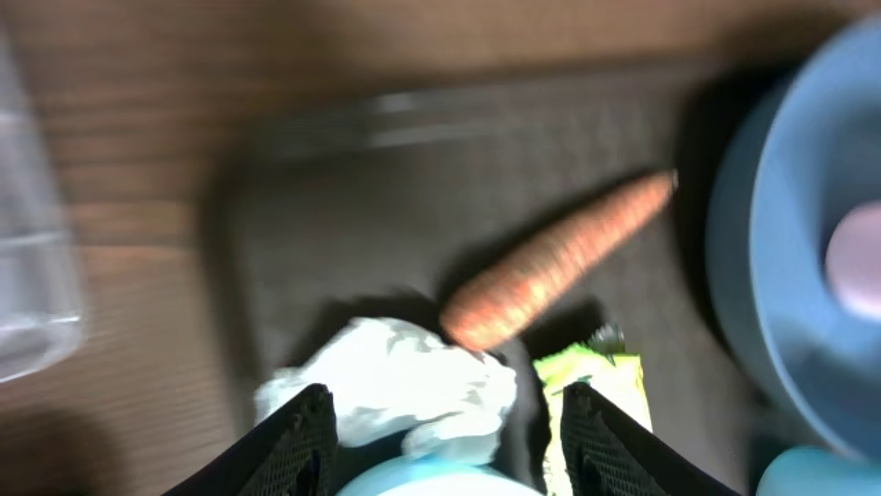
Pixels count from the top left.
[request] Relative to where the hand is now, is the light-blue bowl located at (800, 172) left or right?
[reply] right
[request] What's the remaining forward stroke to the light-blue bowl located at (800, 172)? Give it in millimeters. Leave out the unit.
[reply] 162
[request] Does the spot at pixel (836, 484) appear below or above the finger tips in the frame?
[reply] below
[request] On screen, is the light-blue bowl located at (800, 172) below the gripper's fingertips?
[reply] no
